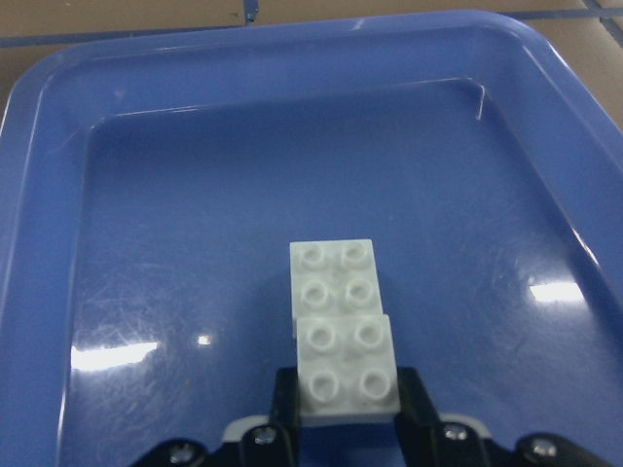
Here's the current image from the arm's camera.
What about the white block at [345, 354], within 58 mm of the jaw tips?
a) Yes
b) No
a)
